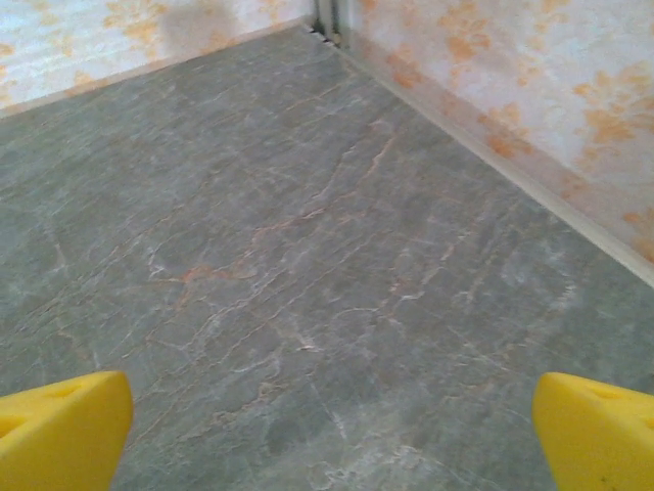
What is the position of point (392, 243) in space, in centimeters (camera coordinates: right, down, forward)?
(3.6, 0.1, 23.4)

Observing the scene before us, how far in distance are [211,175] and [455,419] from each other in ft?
0.713

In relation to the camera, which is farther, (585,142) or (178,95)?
(178,95)

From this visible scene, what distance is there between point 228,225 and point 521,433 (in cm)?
19.1

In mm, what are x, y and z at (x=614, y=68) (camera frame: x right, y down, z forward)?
(170, -104, 237)

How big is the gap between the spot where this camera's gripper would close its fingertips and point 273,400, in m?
0.099

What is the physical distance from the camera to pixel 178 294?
0.221 metres

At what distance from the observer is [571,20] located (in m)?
0.248

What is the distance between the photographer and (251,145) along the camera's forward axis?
0.302 metres

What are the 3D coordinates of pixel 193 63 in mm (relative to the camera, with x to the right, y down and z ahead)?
(-137, -178, 396)

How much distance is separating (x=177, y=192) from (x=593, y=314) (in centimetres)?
25.9

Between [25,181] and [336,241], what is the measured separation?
0.242 m

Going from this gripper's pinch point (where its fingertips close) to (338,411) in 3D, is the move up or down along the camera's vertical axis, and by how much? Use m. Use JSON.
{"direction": "down", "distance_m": 0.040}

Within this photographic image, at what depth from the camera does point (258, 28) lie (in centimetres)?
45.5

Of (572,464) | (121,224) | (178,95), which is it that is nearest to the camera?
(572,464)

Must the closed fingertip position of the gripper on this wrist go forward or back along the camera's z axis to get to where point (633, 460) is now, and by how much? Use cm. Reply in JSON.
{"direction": "back", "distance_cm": 2.9}

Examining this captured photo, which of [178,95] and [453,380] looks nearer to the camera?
[453,380]

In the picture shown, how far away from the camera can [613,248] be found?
0.223 meters

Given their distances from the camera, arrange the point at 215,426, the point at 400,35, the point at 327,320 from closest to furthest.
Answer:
the point at 215,426 → the point at 327,320 → the point at 400,35

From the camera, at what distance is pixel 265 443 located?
170 millimetres

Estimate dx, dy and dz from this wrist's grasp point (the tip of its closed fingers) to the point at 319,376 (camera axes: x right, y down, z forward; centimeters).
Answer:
(-0.6, 2.8, 9.3)

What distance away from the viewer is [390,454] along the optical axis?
0.164 meters

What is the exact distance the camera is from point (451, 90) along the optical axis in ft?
1.200

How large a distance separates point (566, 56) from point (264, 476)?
0.985ft

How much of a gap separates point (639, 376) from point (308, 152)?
0.756 ft

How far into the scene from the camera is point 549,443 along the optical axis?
0.287 feet

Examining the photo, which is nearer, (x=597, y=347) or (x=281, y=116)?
(x=597, y=347)
